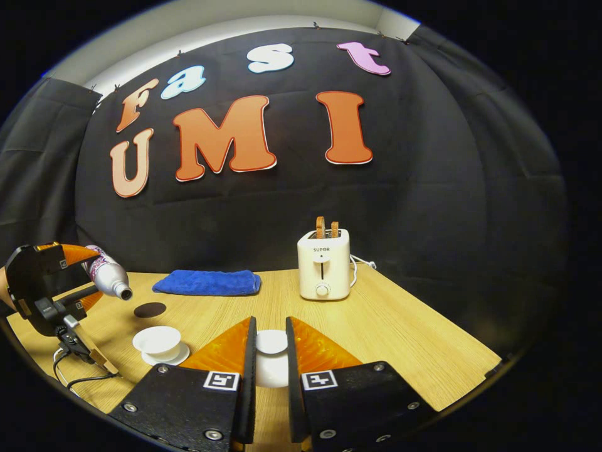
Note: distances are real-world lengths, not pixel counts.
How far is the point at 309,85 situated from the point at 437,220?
0.665m

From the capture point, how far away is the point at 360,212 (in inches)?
24.25

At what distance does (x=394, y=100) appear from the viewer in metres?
0.507

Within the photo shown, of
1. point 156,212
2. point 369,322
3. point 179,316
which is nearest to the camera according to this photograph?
point 369,322

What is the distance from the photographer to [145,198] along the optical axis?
623 mm

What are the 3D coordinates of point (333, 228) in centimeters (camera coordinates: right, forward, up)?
(8.0, 47.9, -0.7)

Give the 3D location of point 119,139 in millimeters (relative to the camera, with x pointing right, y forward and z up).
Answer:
(-848, 579, 503)

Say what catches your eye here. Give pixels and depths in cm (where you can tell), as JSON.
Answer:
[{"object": "folded blue cloth", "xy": [207, 283], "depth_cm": 53.8}, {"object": "cream toaster", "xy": [323, 263], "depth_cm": 42.1}, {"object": "wooden table", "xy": [398, 339], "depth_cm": 25.2}, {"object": "white teacup lid", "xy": [271, 344]}, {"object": "open white teacup", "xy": [157, 341], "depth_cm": 18.9}, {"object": "coaster", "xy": [150, 310], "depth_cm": 36.8}]

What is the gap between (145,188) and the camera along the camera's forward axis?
616mm

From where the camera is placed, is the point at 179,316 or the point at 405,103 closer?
the point at 179,316

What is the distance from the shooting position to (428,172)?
541 mm

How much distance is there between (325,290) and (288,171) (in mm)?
407

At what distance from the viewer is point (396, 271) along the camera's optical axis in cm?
62.9

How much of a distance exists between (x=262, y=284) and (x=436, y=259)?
602 millimetres

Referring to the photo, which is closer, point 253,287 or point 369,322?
point 369,322

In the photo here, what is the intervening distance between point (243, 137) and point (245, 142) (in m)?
0.022

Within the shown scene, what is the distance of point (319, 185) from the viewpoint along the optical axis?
606 millimetres

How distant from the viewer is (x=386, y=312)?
13.45 inches
